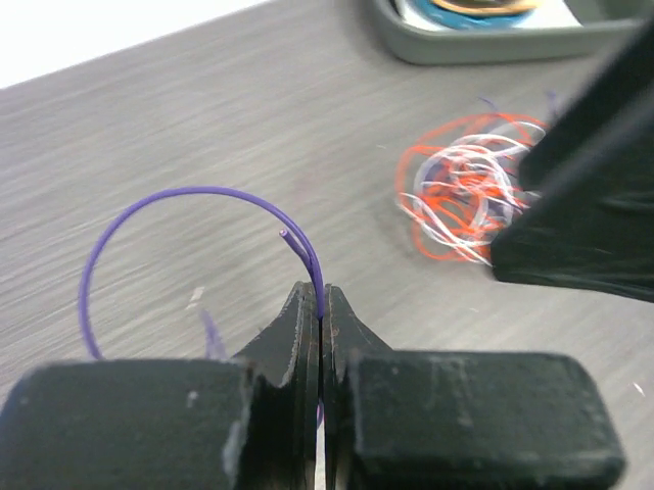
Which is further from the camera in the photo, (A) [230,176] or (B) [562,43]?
(B) [562,43]

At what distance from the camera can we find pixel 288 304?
0.121 meters

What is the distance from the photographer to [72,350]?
1.135 ft

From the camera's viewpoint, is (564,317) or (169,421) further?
(564,317)

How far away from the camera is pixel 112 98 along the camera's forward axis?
449 mm

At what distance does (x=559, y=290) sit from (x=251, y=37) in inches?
18.03

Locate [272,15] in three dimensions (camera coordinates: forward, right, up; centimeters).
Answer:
(51.4, -7.2, 29.9)

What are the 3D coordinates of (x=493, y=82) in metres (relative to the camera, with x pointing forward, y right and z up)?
(0.496, 0.206, 0.206)

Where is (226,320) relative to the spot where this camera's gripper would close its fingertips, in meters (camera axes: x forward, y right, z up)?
(0.216, -0.089, -0.048)

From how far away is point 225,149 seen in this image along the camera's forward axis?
43.3cm

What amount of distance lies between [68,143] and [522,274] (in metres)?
0.470

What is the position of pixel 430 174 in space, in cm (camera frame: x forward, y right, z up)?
(43.5, 11.1, 7.9)

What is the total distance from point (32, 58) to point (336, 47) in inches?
14.18

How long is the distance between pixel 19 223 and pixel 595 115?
46.6cm

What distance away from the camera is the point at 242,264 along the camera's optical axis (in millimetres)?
386

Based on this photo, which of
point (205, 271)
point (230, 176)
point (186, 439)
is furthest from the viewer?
point (230, 176)

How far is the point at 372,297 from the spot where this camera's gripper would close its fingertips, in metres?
0.239

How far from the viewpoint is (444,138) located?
1.506ft

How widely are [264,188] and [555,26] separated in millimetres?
399

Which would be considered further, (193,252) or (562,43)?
(562,43)

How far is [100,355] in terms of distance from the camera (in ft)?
1.136

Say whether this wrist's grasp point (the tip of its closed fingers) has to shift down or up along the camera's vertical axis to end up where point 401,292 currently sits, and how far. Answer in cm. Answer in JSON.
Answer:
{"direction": "down", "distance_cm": 2.5}

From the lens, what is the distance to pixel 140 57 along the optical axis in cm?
47.3

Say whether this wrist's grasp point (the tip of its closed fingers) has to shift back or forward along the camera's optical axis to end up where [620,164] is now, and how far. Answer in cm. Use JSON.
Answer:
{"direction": "back", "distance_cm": 6.5}

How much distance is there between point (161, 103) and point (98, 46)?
0.405 feet

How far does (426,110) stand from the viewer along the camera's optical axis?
0.472 meters

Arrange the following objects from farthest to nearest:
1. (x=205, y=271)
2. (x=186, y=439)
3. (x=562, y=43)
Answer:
1. (x=562, y=43)
2. (x=205, y=271)
3. (x=186, y=439)
